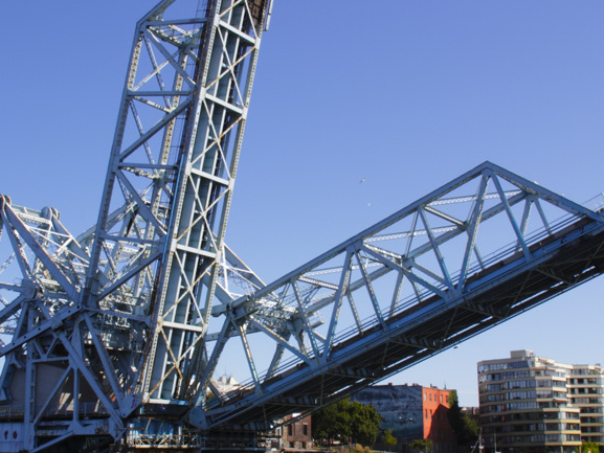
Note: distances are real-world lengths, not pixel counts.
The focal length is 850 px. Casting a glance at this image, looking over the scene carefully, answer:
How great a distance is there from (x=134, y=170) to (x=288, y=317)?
1155 cm

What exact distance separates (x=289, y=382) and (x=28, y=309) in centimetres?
1811

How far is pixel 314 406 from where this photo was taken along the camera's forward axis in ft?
148

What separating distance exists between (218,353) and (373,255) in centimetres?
1069

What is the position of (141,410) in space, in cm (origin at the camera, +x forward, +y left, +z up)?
(4384, 831, -956)

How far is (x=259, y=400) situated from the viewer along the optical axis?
142 feet

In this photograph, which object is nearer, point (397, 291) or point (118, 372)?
point (397, 291)

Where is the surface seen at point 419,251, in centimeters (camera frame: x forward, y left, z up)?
(3867, -531, -115)

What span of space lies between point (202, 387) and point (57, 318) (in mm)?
8985

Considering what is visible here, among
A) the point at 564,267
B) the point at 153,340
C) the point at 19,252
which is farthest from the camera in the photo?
the point at 19,252

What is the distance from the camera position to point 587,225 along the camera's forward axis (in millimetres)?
33772

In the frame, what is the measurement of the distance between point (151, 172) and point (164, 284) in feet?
24.3

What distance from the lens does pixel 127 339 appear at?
47992 mm

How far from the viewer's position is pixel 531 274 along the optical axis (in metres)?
36.0

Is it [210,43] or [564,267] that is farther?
[210,43]

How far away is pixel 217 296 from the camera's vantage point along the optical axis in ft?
152

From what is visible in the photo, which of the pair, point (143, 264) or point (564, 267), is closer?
point (564, 267)

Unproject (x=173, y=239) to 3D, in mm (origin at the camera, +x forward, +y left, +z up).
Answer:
(42767, 6484, -640)

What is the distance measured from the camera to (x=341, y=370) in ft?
134

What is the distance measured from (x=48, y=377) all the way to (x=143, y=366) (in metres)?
9.15

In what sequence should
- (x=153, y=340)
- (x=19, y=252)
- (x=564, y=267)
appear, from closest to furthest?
(x=564, y=267)
(x=153, y=340)
(x=19, y=252)

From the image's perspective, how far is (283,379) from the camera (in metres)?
42.8

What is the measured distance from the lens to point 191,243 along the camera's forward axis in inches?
1756
